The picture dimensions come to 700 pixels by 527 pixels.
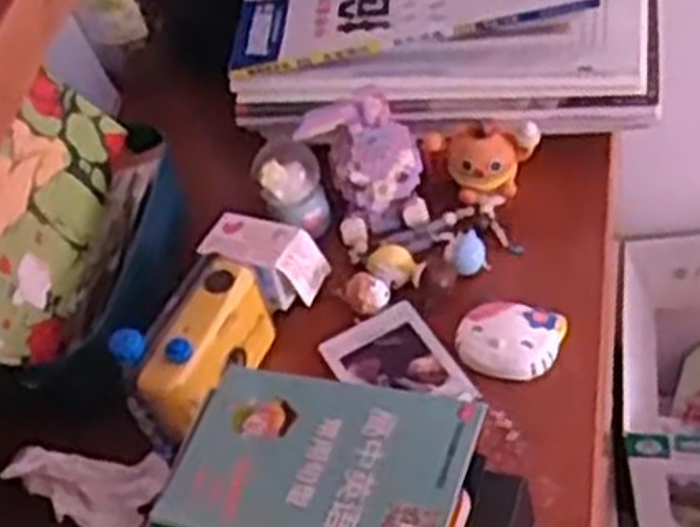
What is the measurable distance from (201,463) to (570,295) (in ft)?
0.918

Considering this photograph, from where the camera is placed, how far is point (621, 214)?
1.140 m

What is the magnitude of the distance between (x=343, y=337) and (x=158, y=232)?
198 millimetres

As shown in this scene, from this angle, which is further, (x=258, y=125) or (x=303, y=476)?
(x=258, y=125)

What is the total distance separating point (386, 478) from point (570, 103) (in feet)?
1.101

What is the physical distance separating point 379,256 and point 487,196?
9.2 cm

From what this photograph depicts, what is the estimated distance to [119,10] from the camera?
2.959 ft

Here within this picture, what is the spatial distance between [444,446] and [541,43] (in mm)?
346

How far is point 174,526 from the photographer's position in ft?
1.867

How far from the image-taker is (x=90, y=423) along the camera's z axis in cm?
70.8

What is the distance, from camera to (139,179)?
792mm

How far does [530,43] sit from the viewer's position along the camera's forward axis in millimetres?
789

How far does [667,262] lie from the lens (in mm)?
1197

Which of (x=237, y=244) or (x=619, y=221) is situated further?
(x=619, y=221)

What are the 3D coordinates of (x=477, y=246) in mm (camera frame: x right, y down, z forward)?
(84, -12, 751)

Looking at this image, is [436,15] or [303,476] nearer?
[303,476]

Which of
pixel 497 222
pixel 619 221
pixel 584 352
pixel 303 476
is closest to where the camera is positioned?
pixel 303 476

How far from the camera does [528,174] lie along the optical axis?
79.2 cm

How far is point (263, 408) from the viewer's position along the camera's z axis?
1.986 ft

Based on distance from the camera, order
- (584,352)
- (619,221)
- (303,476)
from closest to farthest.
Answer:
(303,476), (584,352), (619,221)

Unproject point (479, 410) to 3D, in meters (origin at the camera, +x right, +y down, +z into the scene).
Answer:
(0.065, 0.074, 0.566)

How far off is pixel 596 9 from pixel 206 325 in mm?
334

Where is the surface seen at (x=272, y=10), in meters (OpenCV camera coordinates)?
(-0.054, -0.181, 0.852)
